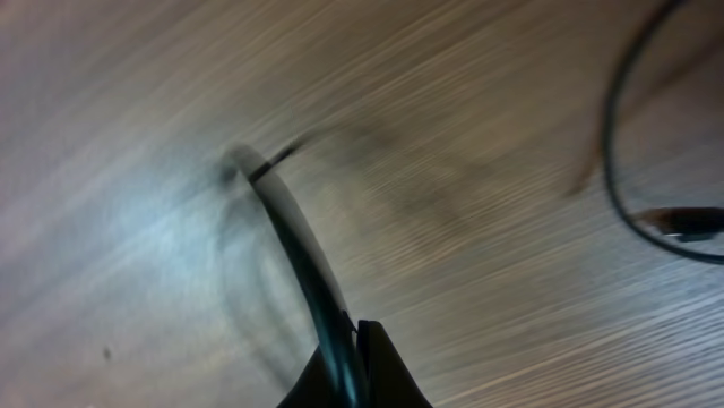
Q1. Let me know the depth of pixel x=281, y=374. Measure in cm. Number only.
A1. 35.0

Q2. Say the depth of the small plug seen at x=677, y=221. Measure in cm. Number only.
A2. 26.7

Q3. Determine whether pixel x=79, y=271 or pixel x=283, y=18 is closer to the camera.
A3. pixel x=283, y=18

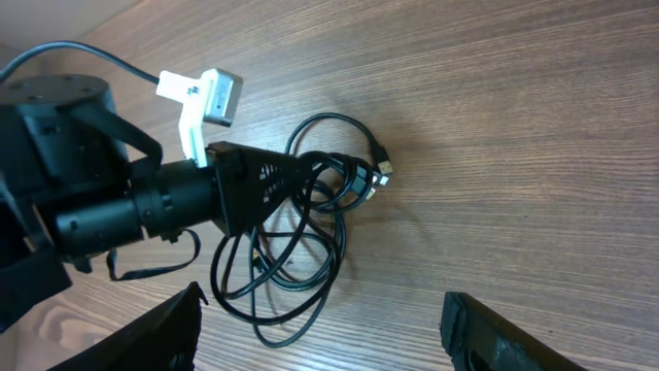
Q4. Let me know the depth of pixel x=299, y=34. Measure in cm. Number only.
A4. 42.0

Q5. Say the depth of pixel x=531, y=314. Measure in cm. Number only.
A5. 27.3

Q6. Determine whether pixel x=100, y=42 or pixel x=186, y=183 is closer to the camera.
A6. pixel x=186, y=183

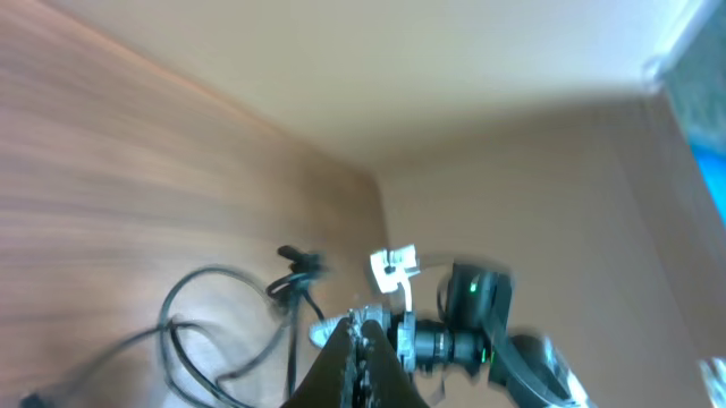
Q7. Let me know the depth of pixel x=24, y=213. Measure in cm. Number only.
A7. 32.6

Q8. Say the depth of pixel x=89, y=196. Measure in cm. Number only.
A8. 37.8

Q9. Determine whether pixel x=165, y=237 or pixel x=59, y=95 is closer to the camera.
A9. pixel x=59, y=95

